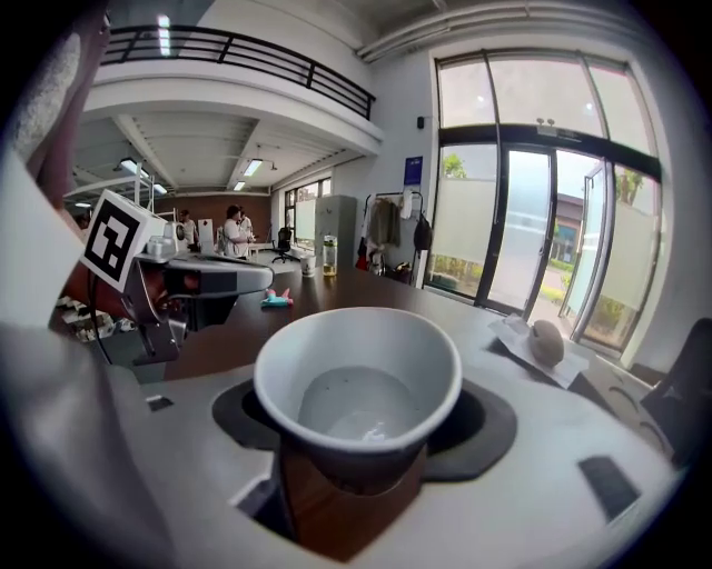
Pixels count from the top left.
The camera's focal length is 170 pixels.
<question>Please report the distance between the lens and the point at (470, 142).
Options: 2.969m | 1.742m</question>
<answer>1.742m</answer>
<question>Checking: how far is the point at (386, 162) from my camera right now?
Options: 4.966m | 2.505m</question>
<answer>2.505m</answer>
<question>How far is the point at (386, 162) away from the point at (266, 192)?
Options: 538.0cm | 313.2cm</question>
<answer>538.0cm</answer>
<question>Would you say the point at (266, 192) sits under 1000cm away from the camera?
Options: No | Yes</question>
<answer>Yes</answer>
